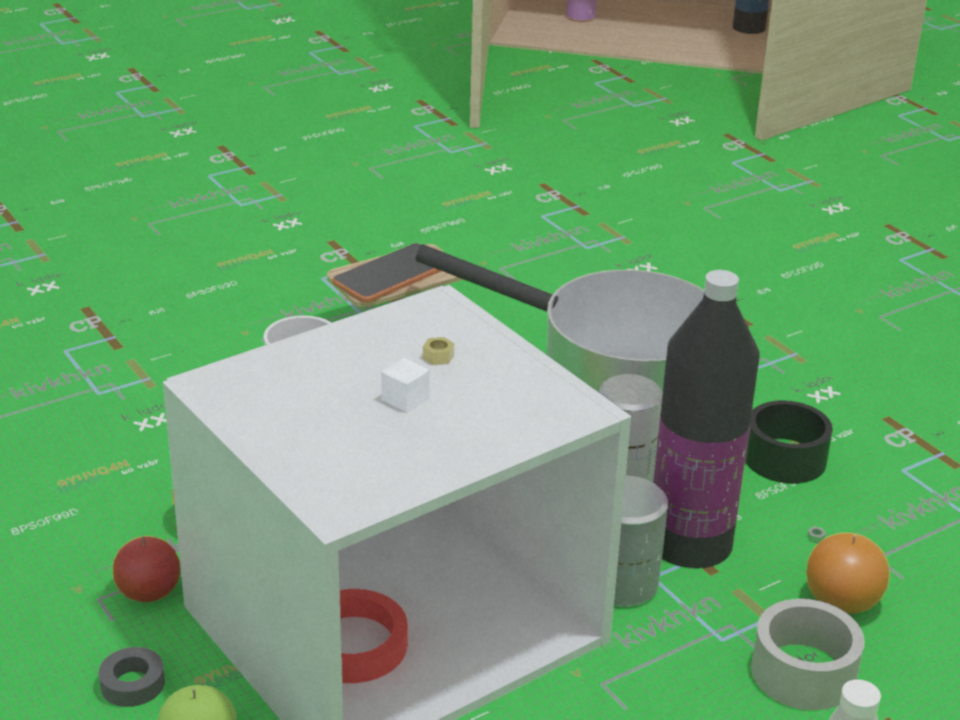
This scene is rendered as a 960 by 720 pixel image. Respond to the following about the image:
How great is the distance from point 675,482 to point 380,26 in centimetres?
151.4

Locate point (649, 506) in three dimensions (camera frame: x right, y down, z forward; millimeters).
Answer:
(160, 139, 1522)

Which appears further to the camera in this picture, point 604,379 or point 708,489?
point 604,379

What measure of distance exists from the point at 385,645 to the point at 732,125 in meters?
1.335

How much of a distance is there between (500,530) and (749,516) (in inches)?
10.86

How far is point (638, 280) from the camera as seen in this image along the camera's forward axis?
1.901 m

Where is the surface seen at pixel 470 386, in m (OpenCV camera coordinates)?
(-0.008, 0.023, 1.419)

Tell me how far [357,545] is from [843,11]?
1305 millimetres

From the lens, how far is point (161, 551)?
1.533 m

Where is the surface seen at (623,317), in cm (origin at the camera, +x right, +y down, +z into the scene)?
(17.2, -5.1, 192.8)

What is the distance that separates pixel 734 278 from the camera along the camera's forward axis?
4.881 ft

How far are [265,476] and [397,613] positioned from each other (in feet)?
0.860

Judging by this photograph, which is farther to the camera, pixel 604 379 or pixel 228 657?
pixel 604 379

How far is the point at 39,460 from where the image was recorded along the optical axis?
1744mm

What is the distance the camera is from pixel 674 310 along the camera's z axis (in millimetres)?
1903

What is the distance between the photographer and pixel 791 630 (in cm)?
151.6

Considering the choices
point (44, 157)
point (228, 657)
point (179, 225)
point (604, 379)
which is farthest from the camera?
point (44, 157)

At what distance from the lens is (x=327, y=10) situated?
2.917 metres

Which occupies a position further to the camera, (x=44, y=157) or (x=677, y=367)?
(x=44, y=157)

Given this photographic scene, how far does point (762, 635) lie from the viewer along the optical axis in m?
1.466

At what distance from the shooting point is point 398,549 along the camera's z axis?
5.295 feet

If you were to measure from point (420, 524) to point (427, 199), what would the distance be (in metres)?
0.756

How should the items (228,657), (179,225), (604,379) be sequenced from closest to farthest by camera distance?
(228,657), (604,379), (179,225)
